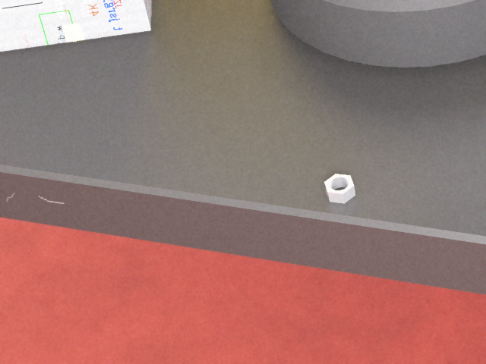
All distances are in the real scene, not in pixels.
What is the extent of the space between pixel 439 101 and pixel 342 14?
0.161 ft

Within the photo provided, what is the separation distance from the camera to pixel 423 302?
5.074 ft

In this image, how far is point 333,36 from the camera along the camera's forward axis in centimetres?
67.0

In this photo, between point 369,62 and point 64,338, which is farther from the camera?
point 64,338

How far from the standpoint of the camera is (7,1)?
0.701 metres

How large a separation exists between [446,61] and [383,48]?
0.025 metres

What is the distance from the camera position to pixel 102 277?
163.3 cm

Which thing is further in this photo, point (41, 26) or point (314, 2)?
point (41, 26)

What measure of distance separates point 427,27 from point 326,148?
0.059 m

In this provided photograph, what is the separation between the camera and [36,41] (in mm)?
716

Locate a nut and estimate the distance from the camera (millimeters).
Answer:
(338, 183), 628 millimeters

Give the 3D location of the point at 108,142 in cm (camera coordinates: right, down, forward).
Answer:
(-5.1, -1.5, 66.7)

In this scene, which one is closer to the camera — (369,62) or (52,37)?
(369,62)

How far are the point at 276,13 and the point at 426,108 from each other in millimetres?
83

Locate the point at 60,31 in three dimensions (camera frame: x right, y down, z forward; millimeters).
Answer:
(-74, -61, 712)

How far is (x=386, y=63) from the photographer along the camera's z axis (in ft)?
2.188

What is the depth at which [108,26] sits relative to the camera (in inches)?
28.01

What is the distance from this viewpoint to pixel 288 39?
0.696 m
